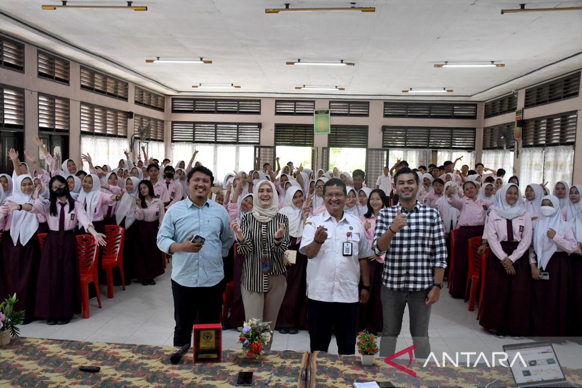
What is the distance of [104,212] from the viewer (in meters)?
6.20

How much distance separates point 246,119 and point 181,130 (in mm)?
2584

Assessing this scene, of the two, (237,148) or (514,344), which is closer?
(514,344)

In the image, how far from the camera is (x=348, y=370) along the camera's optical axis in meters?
2.24

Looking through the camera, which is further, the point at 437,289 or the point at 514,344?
the point at 437,289

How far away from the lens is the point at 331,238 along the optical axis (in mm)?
3031

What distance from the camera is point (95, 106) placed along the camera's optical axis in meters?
12.4

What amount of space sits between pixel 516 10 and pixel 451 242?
350 centimetres

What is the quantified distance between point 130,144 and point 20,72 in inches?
211

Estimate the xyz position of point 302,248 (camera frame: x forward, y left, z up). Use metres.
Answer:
(3.06, -0.08, -0.36)

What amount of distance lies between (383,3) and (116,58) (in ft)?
23.8

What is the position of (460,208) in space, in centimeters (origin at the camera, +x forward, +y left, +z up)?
(684, -250, -22)

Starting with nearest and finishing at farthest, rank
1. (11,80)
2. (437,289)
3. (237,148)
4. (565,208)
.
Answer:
(437,289), (565,208), (11,80), (237,148)

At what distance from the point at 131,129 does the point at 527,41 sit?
11.2 m

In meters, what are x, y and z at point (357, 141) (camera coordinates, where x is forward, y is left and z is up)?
(17.44, -2.51, 1.96)

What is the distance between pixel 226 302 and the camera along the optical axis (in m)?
4.93

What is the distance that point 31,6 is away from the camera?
24.3 ft

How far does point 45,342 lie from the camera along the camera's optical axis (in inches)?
100

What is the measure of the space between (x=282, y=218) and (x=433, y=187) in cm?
504

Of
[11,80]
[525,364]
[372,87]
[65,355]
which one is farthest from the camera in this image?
[372,87]

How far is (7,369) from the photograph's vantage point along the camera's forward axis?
2.22 m

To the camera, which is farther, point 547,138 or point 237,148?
point 237,148

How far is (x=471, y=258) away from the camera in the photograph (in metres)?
5.80
